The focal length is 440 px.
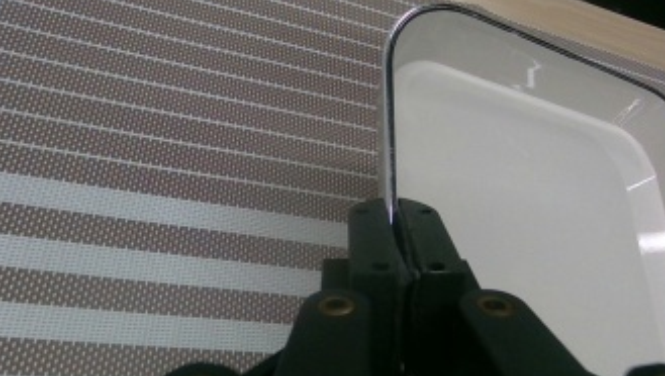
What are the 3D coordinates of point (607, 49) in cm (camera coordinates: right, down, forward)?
(19.7, -9.9, 30.9)

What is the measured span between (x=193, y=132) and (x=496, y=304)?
0.153m

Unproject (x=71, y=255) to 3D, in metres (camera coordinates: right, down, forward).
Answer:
(-0.094, 0.025, 0.159)

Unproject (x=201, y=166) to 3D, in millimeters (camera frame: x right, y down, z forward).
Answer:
(-55, -9, 185)

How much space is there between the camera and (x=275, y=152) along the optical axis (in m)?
0.198

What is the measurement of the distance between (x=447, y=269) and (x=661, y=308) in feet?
0.624

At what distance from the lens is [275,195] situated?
0.190m

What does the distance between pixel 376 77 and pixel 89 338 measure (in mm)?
172

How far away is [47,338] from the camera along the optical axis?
5.82 inches

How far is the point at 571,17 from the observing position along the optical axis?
316 mm

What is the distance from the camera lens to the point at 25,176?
165mm

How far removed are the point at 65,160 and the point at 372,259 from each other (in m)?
0.143

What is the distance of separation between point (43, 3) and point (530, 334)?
0.735 ft

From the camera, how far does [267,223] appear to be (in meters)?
0.184

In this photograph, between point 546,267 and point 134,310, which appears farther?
point 546,267

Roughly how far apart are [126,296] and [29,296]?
0.030m

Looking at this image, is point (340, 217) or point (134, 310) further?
point (340, 217)

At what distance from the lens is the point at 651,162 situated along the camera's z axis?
0.230 metres

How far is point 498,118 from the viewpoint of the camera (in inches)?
8.41

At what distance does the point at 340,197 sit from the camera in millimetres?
198

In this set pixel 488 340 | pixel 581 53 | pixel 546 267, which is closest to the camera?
pixel 488 340

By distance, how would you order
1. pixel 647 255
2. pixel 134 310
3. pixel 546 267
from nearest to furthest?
pixel 134 310, pixel 546 267, pixel 647 255
